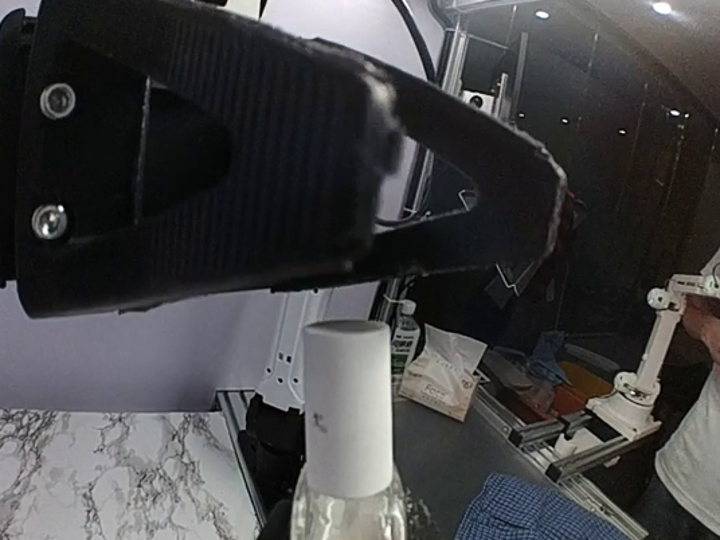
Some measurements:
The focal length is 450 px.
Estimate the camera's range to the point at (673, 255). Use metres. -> 3.302
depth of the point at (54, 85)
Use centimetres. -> 6.0
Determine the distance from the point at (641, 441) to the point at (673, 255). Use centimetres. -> 328.6
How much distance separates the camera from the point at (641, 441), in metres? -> 0.826
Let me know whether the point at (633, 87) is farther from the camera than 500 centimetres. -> Nope
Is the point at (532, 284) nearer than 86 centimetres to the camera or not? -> Nope
